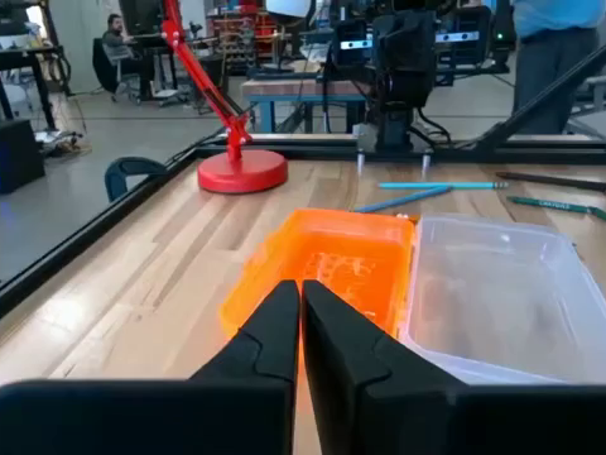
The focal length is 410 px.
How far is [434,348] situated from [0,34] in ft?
15.824

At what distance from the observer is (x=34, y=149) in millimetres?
3285

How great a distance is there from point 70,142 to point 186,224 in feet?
13.680

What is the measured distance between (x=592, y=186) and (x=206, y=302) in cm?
54.6

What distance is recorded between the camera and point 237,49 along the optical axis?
4.764m

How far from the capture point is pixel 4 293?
37.1 centimetres

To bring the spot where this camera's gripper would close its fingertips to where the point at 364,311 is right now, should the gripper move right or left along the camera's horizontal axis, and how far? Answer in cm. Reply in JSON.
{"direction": "right", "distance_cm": 5.2}

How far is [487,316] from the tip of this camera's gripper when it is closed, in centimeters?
29.7

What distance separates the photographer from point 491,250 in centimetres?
43.8

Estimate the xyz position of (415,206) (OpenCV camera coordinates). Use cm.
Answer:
(14.9, -2.8, 56.0)

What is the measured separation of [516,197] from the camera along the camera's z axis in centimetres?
57.0

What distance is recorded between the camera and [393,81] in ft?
2.143

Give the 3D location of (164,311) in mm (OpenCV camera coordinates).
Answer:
(-129, 78, 369)

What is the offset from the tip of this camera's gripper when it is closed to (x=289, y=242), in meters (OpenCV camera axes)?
(-0.016, -0.004, 0.343)

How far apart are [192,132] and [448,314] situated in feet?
13.515

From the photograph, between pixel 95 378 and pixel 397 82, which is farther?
pixel 397 82

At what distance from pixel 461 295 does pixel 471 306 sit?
0.017 metres

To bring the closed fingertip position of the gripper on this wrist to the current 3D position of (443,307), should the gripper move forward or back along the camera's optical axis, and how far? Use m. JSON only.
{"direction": "forward", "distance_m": 0.259}

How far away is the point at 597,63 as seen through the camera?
630 mm

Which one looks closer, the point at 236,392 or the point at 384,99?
the point at 236,392

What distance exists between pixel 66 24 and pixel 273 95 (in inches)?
168.42

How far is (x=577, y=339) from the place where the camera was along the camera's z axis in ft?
1.095

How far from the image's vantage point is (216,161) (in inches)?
26.87

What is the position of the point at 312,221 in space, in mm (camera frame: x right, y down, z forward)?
(10, -7, 482)

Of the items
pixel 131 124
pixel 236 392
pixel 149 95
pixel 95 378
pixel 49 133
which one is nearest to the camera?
pixel 236 392

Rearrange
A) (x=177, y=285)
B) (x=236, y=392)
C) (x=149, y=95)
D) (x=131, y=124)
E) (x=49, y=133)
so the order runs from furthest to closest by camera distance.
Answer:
(x=149, y=95) > (x=131, y=124) > (x=49, y=133) > (x=177, y=285) > (x=236, y=392)

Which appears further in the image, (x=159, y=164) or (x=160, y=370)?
(x=159, y=164)
